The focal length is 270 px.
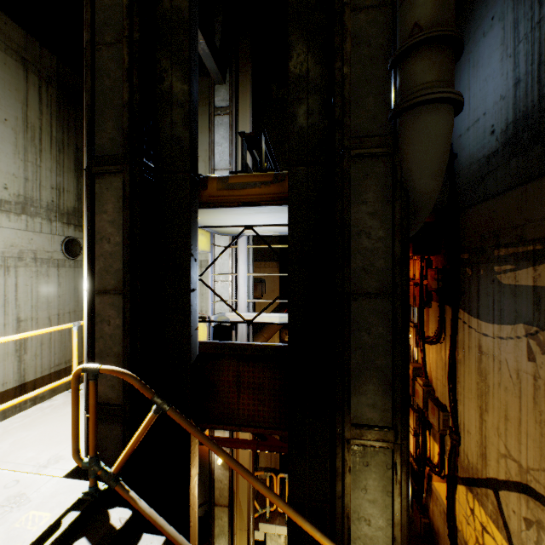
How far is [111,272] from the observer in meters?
3.31

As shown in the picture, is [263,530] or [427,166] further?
[263,530]

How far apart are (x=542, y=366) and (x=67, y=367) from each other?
41.2ft

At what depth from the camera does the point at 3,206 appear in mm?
7652

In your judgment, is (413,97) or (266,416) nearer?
(413,97)

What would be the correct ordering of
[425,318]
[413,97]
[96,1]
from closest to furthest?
[413,97], [96,1], [425,318]

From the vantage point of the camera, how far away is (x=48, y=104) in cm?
895

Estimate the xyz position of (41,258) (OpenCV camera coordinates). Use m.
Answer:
(-7.38, -0.45, 8.70)

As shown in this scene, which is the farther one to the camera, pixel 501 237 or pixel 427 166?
pixel 501 237

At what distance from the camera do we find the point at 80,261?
1015cm

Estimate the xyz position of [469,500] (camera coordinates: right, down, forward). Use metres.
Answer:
(3.85, 4.44, 5.32)

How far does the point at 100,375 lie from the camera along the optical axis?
334cm

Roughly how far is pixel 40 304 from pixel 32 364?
1834 millimetres

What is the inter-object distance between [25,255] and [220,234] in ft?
21.0

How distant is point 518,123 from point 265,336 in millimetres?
7817

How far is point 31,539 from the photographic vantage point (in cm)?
238

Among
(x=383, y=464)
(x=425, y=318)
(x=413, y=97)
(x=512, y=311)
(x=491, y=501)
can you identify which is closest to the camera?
(x=413, y=97)

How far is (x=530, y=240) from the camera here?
12.5ft

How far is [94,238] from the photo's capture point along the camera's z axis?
333 centimetres

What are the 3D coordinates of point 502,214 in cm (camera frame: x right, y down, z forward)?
(370, -94, 438)

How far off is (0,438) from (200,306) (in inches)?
256

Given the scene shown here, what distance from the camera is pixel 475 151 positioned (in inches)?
201

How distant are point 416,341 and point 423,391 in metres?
1.38
